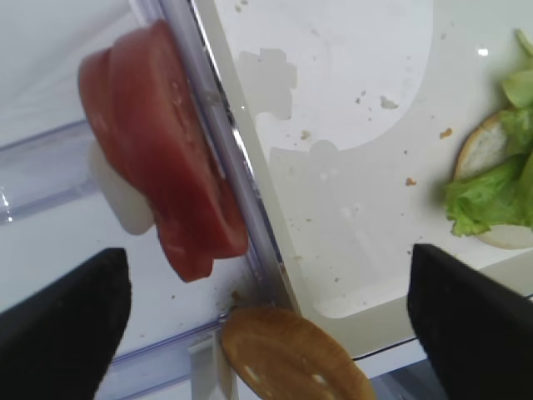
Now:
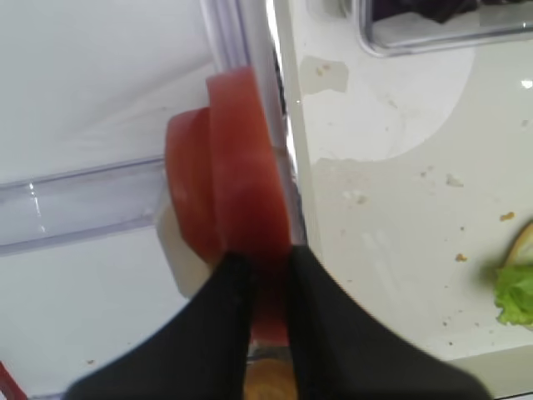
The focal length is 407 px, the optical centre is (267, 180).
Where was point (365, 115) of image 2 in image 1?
[290, 47]
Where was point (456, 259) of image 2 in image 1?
[406, 184]
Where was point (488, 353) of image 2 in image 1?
hidden
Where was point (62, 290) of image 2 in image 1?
[23, 270]
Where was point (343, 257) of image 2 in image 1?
[297, 197]
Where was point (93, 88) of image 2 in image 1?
[17, 51]
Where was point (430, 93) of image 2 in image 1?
[348, 17]
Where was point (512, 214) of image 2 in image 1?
[450, 130]
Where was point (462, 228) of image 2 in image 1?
[406, 152]
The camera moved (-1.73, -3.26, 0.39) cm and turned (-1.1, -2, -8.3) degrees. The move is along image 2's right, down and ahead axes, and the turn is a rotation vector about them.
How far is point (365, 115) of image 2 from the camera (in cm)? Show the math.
Same point in image 1: (290, 47)
Lens distortion: small
Corrected for the turn = (290, 47) rotated by (1.1, 2, 8.3) degrees = (324, 44)
Disparity in y = 44 - 115 = -71 px
Pixels from centre = 44 - 180 = -136 px
Depth = (focal length * move down - pixels from centre * move ahead) / disparity = (407 * (-3.26) - (-136) * 0.39) / (-71) = (-1326.82 - (-53.04)) / (-71) = -1273.78 / (-71) = 17.9 cm
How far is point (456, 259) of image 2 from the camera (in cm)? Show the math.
Same point in image 1: (406, 184)
Lens distortion: small
Corrected for the turn = (406, 184) rotated by (1.1, 2, 8.3) degrees = (420, 198)
Disparity in y = 198 - 259 = -61 px
Pixels from centre = 198 - 180 = 18 px
Depth = (focal length * move down - pixels from centre * move ahead) / disparity = (407 * (-3.26) - 18 * 0.39) / (-61) = (-1326.82 - 7.02) / (-61) = -1333.84 / (-61) = 21.9 cm
